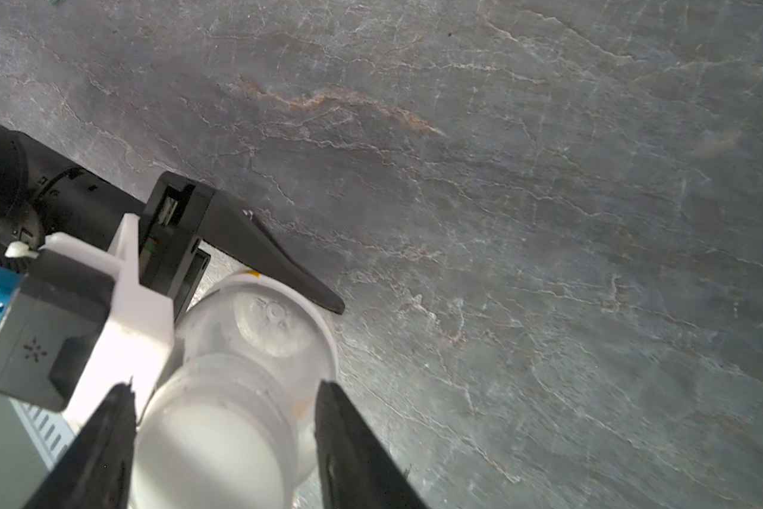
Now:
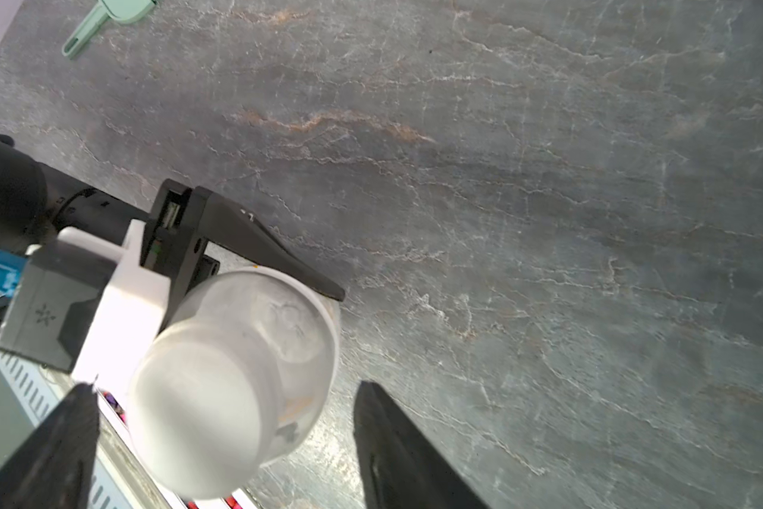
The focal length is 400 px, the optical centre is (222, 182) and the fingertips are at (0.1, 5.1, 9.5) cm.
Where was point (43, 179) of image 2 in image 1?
[23, 156]
